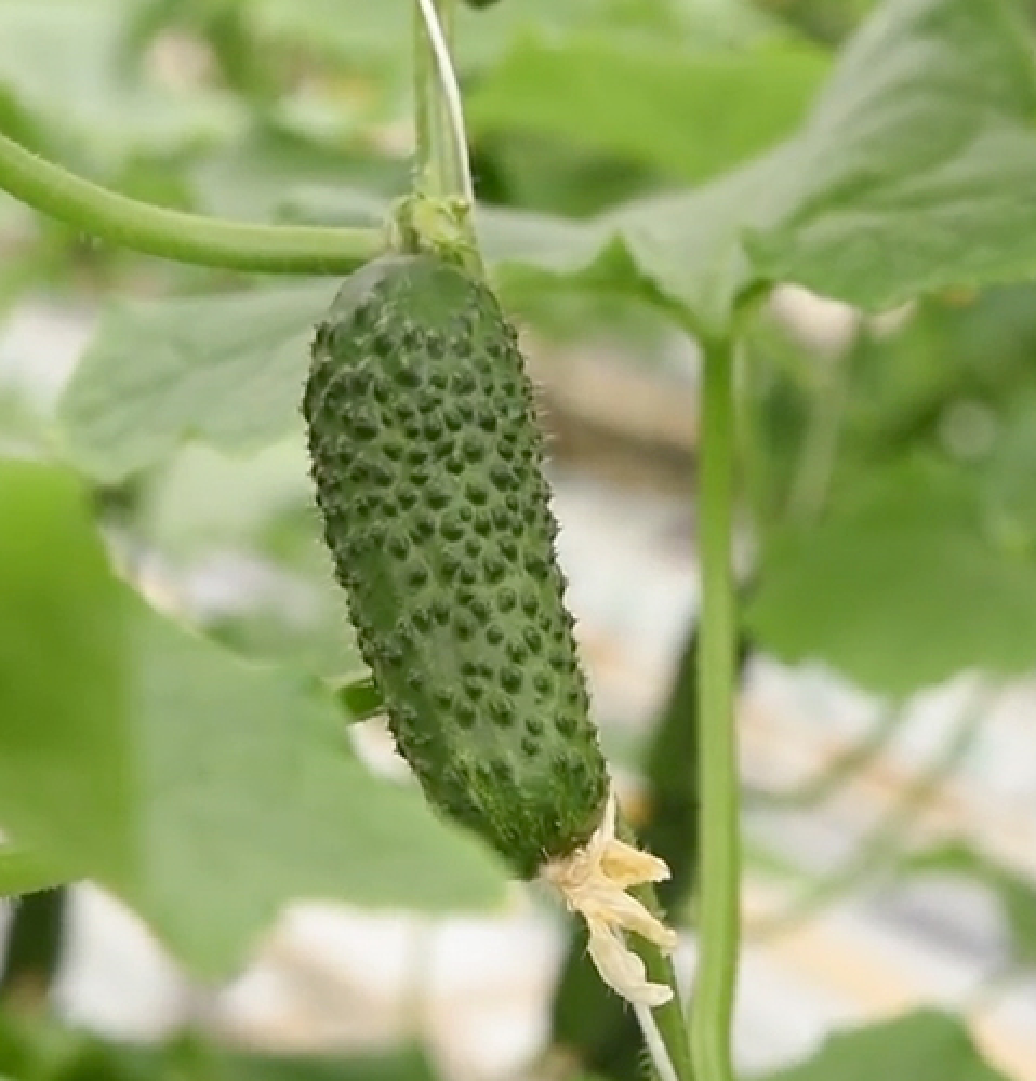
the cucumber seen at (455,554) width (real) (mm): 34
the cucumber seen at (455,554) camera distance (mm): 517
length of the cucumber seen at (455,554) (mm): 97
